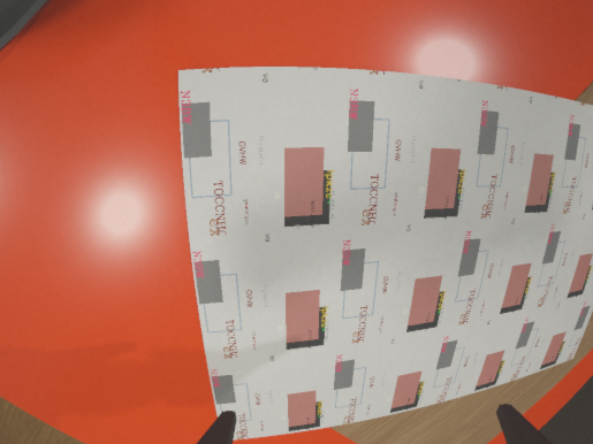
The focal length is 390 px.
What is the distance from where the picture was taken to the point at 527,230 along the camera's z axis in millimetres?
203

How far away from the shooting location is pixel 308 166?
16.5 cm

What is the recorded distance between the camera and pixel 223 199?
16.3 centimetres

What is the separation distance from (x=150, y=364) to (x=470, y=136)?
0.201 meters

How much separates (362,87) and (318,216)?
0.060 m

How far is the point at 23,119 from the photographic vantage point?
134mm

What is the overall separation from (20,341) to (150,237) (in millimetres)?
102

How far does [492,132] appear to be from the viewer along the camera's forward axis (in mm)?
176

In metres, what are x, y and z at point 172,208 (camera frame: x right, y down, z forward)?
(-0.053, -0.006, 0.161)

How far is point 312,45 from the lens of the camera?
149mm

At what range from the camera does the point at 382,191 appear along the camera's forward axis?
0.176 meters

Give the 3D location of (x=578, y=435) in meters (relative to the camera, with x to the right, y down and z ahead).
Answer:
(0.444, 0.332, 0.431)

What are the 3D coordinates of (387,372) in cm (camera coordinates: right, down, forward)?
(5.5, 9.0, 21.8)

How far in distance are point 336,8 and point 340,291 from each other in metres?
0.132

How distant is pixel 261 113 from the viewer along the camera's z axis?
0.154m

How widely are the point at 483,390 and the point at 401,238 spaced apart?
0.159 meters

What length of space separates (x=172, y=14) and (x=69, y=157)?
72 mm

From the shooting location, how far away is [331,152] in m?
0.165
